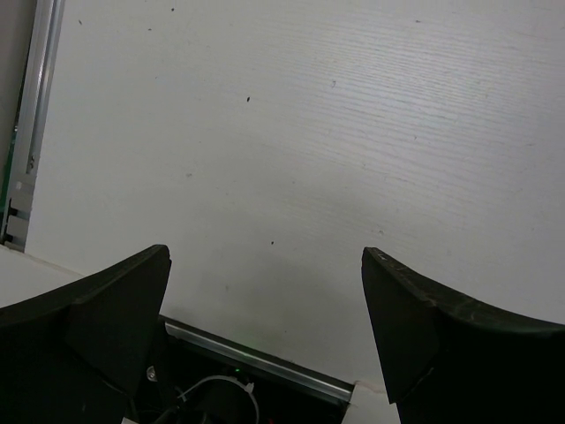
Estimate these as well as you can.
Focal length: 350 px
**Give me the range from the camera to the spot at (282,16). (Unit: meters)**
0.274 meters or so.

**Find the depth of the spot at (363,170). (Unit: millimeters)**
It's 275 millimeters away.

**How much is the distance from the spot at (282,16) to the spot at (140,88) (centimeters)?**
My estimate is 13.8 centimeters.

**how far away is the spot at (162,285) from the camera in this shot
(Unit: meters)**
I'd say 0.143 meters.

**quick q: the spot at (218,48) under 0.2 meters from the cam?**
no

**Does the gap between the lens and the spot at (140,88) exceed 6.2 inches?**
yes

